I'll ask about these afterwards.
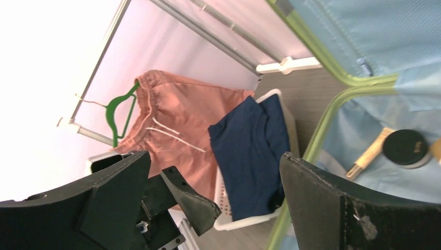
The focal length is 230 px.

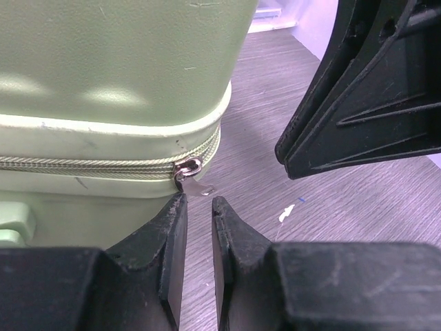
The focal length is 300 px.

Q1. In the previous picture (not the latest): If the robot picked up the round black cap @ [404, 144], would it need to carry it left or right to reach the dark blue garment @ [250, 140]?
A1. left

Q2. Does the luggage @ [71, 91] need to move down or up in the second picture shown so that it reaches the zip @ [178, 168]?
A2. down

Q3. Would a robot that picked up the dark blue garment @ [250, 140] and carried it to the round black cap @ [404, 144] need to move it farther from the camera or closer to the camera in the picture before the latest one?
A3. closer

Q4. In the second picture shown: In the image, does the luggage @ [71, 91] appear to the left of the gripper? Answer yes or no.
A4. yes

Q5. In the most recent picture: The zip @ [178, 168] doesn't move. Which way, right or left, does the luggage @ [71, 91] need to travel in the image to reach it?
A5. right

